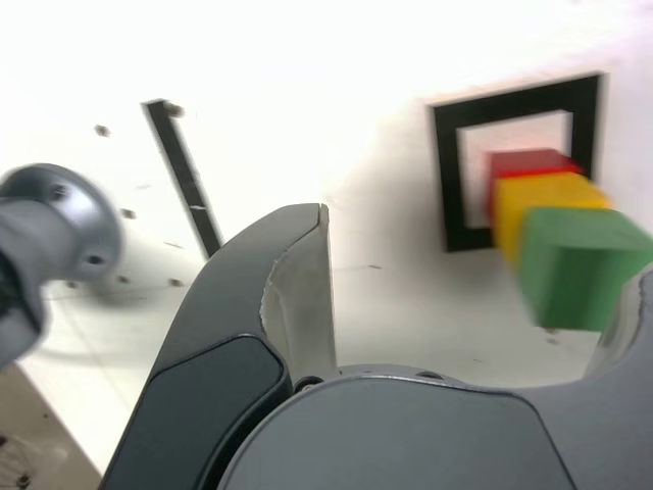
* **nearer of the spot at pixel 528,221 and the spot at pixel 484,154:** The spot at pixel 528,221
* **the spot at pixel 251,114 camera distance:** 268 millimeters
* **estimated 3D distance, the spot at pixel 528,221 to the spot at pixel 251,114:** 183 millimeters
* **the spot at pixel 31,312 distance to camera:** 271 millimeters
